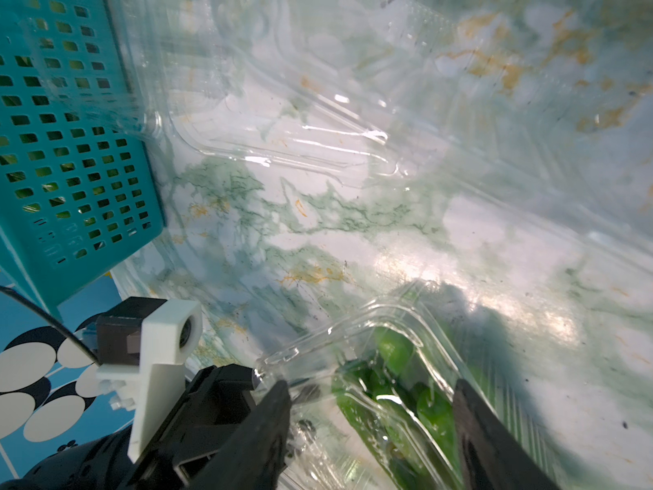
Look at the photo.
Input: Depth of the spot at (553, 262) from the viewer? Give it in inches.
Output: Approximately 4.2 inches
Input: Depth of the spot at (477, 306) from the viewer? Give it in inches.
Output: Approximately 5.3 inches
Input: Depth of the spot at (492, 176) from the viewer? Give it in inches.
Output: Approximately 4.4 inches
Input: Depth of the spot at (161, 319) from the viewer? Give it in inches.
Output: Approximately 7.1 inches
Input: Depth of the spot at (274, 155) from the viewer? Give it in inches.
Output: Approximately 7.1 inches
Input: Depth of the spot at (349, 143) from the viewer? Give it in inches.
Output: Approximately 5.7 inches
